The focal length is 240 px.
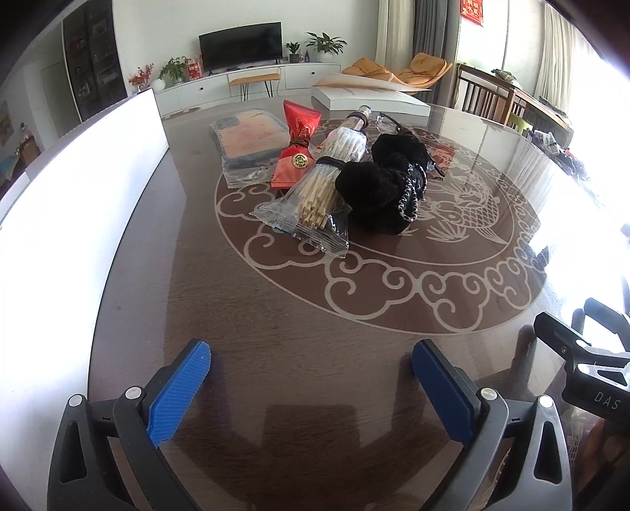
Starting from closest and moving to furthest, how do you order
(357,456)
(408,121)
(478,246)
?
(357,456) → (478,246) → (408,121)

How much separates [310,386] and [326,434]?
0.97 inches

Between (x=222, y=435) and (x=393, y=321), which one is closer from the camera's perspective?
(x=222, y=435)

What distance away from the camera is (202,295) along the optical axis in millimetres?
134

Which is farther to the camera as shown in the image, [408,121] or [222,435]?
[408,121]

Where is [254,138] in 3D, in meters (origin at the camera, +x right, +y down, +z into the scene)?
(-0.061, -0.149, 0.236)

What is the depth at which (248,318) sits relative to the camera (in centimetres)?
12.6

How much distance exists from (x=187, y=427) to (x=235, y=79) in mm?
2721

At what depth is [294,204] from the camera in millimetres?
147

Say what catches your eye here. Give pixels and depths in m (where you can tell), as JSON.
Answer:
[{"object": "white box wall", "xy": [79, 189]}, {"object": "flat clear-wrapped package", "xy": [252, 138]}, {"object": "bottle", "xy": [354, 122], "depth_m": 0.251}, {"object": "red packet", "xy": [297, 146], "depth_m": 0.190}, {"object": "black drawstring pouch", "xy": [382, 185], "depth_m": 0.133}, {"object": "white flat box", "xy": [366, 98], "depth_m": 0.326}]

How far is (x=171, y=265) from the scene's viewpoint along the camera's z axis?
14.8cm

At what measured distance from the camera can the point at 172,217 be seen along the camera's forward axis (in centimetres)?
17.8

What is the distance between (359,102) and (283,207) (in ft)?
1.058

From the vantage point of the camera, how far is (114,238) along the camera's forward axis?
0.155 metres

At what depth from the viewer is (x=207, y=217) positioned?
175 millimetres

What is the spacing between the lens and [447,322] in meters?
0.121

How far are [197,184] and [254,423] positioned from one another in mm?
207

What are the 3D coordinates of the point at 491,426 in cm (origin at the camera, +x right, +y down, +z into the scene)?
(5.4, 4.6, 4.6)
